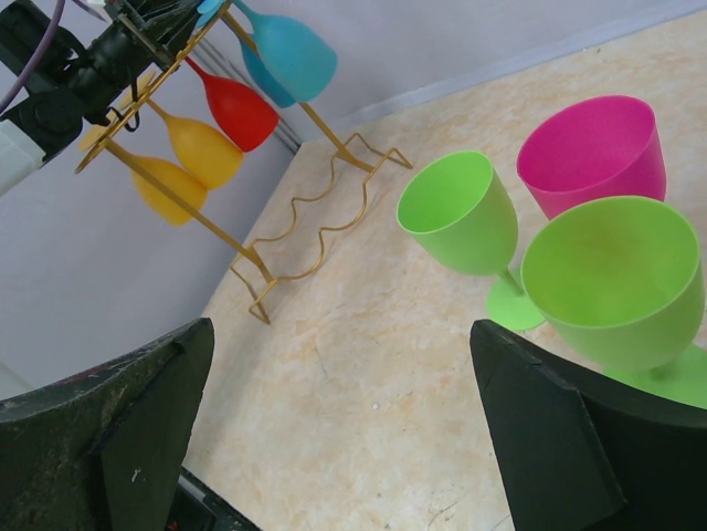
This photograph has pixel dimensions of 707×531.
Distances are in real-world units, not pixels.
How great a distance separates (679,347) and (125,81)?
1.993 feet

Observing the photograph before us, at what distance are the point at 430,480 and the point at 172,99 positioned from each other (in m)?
0.854

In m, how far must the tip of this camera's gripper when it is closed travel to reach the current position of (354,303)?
0.440

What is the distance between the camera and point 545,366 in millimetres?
101

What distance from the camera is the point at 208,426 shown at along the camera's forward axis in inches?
25.17

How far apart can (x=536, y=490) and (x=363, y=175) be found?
702mm

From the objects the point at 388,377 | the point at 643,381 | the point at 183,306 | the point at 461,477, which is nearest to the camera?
the point at 643,381

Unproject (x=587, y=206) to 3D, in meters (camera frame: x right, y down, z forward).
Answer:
(0.135, -0.036, 0.247)

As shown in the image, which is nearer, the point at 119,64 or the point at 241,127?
the point at 119,64

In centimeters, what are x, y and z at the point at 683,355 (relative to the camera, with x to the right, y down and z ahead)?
(24.3, 6.4, 31.5)

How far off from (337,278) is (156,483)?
1.770 feet

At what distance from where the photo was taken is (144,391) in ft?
0.325

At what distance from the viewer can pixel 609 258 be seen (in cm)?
26.7

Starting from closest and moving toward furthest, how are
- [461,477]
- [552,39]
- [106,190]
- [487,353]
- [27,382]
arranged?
[487,353] < [461,477] < [552,39] < [27,382] < [106,190]

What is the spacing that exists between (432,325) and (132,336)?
2.038 ft

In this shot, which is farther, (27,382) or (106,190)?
(106,190)

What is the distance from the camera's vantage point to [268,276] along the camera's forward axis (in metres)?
0.734

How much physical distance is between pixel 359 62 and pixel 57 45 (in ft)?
1.643

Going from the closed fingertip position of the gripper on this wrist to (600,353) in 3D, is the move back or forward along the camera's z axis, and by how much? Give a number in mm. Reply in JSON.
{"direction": "forward", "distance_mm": 83}

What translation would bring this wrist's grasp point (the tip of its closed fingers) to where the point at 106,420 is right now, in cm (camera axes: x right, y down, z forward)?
(-4.5, 1.0, -6.5)

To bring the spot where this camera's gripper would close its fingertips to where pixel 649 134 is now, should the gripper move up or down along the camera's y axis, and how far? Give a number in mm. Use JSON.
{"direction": "up", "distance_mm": 104}

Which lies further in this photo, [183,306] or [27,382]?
[183,306]

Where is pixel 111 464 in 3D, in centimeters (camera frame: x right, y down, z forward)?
(-4.8, 3.9, 8.5)

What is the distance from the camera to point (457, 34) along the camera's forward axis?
0.686 metres

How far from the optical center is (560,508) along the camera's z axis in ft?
0.293

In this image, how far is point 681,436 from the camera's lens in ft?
0.189

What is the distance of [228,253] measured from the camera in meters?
0.962
